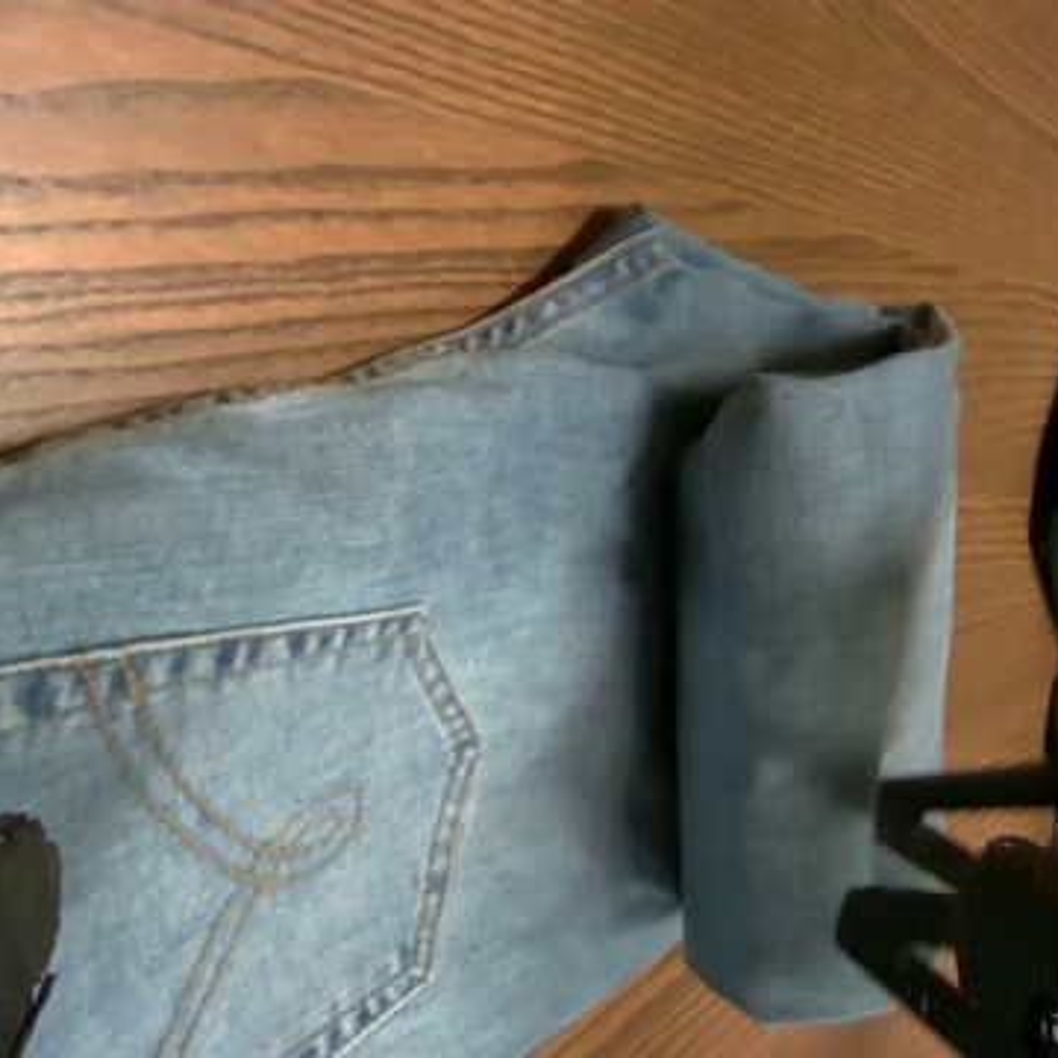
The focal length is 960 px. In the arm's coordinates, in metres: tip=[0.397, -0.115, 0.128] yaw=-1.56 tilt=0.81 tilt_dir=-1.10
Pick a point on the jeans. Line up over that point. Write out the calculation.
Jeans: at (430, 650)
Spot straight below the gripper: (108, 662)
Offset right in the picture ≈ 0.088 m
Offset up in the picture ≈ -0.016 m
Picture right, in the arm's axes = (cos(yaw), sin(yaw)) = (cos(-1.56), sin(-1.56)) = (0.011, -1.000)
Picture up, in the arm's axes = (-sin(yaw), cos(yaw)) = (1.000, 0.011)
Move = offset right * picture right + offset up * picture up = 0.088 * (0.011, -1.000) + (-0.016) * (1.000, 0.011) = (-0.015, -0.088) m
Target = tip + move = (0.397, -0.115) + (-0.015, -0.088) = (0.382, -0.203) m
Length of the move = sqrt((-0.015)^2 + (-0.088)^2) = 0.089 m
Lined up already (within 0.02 m)? 0.089 >= 0.02, so no
